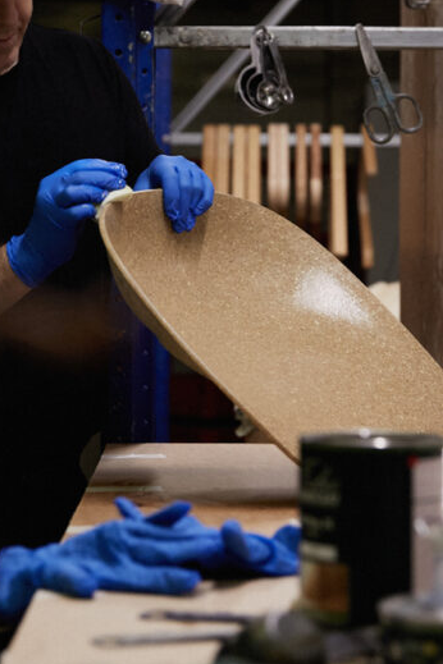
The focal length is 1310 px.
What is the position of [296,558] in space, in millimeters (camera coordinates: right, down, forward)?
(72, 216, 1280)

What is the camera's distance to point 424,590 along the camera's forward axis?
3.32 ft

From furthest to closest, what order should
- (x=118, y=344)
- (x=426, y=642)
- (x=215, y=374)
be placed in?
(x=118, y=344) > (x=215, y=374) > (x=426, y=642)

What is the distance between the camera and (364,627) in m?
0.99

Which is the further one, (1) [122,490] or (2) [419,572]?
(1) [122,490]

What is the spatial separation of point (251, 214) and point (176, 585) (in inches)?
33.9

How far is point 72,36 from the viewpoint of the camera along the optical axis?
231cm

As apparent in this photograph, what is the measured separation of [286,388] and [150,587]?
1.79ft

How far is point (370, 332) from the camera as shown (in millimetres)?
1856

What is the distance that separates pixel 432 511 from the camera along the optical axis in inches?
39.8

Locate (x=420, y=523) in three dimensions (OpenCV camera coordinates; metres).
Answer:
(0.15, 0.14, 0.99)

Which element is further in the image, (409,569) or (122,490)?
(122,490)

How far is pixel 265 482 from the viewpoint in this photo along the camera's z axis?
1834 mm

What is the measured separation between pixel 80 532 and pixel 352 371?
55 centimetres

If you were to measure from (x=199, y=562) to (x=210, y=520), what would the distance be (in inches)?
13.8

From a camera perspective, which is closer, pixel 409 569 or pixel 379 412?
pixel 409 569

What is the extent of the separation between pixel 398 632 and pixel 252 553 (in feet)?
1.20

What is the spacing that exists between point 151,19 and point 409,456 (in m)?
1.50

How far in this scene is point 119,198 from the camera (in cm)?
175

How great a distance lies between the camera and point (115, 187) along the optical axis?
1.94 m

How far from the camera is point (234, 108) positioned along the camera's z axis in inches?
266

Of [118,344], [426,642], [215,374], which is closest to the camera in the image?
[426,642]

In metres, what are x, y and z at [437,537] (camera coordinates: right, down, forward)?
(0.16, 0.15, 0.98)
